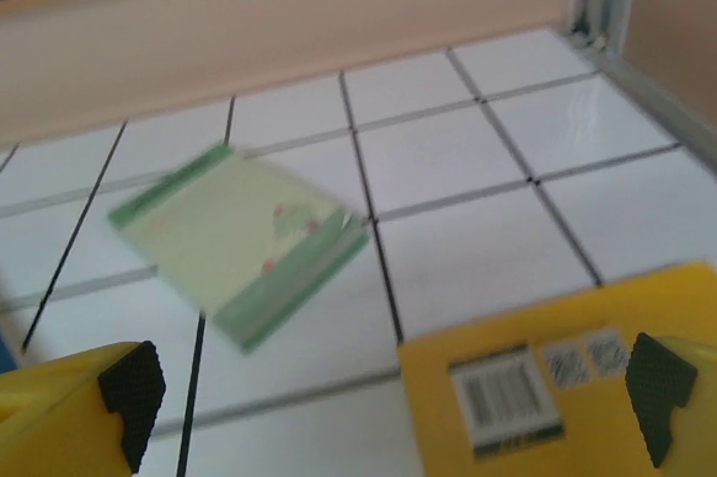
How distant is the yellow book seen at (605, 322) from the gripper fingertips in inches? 5.6 inches
Measure the sideways offset of the small green book seen at (242, 237) from the jaws. Give it in inches. 3.3 inches left
